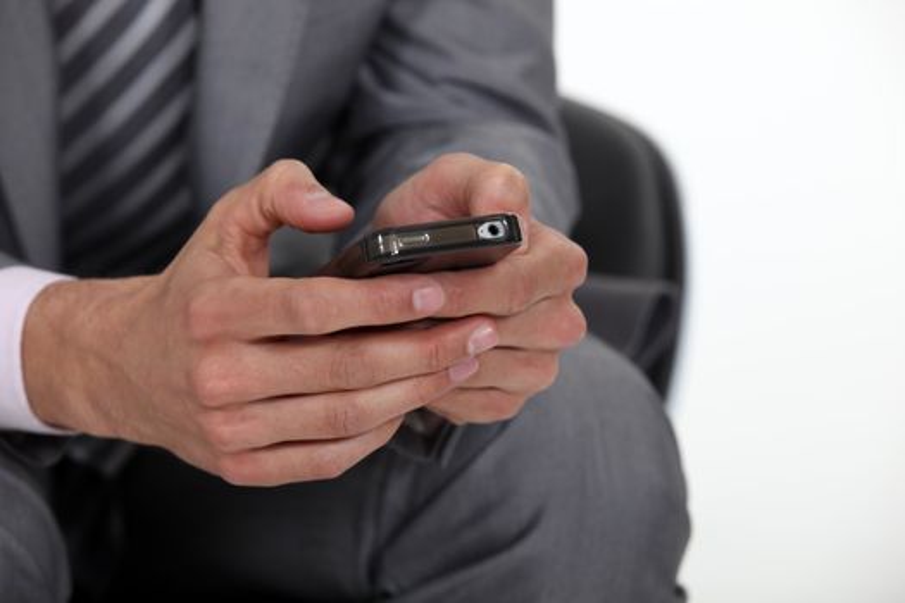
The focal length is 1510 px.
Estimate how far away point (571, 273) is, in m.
0.562
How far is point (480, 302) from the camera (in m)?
0.537
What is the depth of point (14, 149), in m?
0.685
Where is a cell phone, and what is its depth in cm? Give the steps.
Pixel: (430, 247)
Edges: (319, 271), (521, 231)
Apparent size = √((521 − 319)² + (271 − 231)²) = 206 px
True size ≈ 6.7 cm
Depth = focal length × true size / apparent size = 1510 × 6.7 / 206 = 49.1 cm
